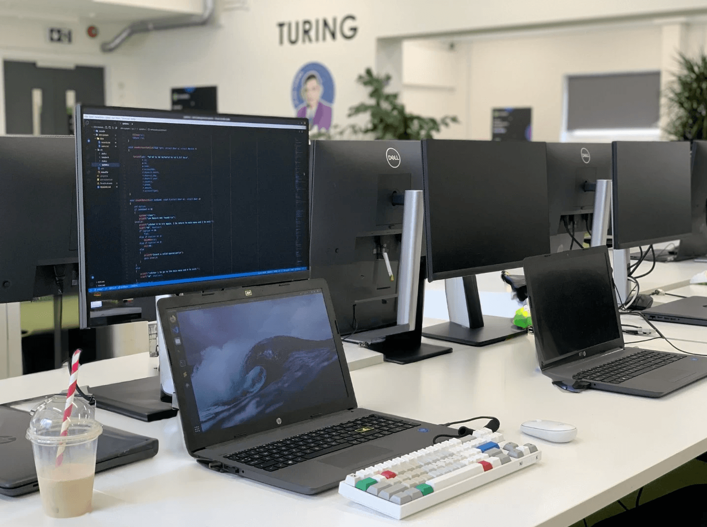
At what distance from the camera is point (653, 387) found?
5.05 feet

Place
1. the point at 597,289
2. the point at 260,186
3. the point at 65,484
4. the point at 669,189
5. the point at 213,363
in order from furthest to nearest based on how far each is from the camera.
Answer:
the point at 669,189, the point at 597,289, the point at 260,186, the point at 213,363, the point at 65,484

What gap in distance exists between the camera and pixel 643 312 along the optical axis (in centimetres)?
230

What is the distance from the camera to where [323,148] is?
179cm

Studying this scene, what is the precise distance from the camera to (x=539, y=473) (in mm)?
1140

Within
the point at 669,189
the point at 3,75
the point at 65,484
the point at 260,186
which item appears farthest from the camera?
the point at 3,75

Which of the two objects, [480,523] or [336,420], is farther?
[336,420]

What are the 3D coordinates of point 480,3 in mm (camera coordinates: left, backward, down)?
(-1034, -6535, -2114)

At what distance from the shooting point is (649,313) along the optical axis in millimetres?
2289

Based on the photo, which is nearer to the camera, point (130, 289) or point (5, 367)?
point (130, 289)

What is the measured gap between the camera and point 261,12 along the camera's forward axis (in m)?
8.07

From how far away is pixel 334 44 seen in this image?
752 centimetres

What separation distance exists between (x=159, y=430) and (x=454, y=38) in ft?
21.0

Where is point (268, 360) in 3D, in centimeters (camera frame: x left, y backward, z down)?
(14, -130, 16)

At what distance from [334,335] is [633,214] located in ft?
4.19

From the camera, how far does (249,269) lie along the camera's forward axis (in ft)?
4.93

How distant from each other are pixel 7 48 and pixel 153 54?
63.1 inches

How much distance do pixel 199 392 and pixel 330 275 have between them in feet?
2.40

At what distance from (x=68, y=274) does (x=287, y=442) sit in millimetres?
658

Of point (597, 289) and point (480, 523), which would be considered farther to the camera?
point (597, 289)

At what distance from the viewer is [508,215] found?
1994 mm

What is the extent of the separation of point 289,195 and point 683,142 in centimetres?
167

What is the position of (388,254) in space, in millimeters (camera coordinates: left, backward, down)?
(-86, -1993, -23)
